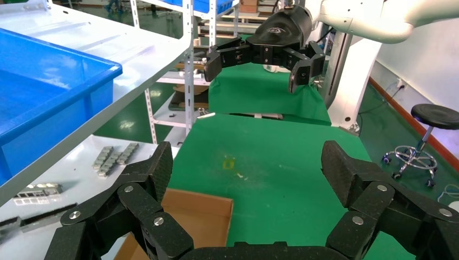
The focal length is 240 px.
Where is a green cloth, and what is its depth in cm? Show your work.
Position in the image: (249, 89)
Opposite edges: (210, 85), (321, 98)
Span in pixels = sqrt((321 - 210)^2 + (98 - 85)^2) = 112 px
Real span ≈ 63.4 cm
Distance = focal length * real span / span in pixels = 240 * 63.4 / 112 = 135.9 cm
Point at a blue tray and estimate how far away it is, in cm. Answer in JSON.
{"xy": [56, 79], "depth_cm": 40.6}
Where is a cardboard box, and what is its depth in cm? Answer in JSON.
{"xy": [201, 211], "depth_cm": 53.8}
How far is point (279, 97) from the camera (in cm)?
137.0
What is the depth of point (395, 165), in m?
2.017
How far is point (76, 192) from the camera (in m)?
0.711
